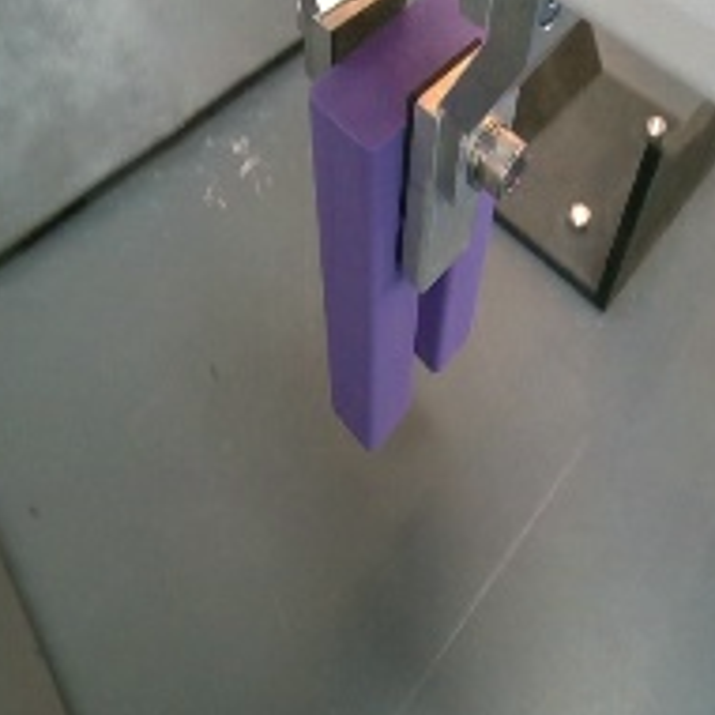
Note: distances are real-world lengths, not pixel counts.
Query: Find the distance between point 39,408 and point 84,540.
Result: 5.7 centimeters
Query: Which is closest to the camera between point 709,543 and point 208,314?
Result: Closer: point 709,543
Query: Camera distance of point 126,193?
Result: Depth: 32.2 centimeters.
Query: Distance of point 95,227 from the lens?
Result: 31.1 centimeters from the camera.
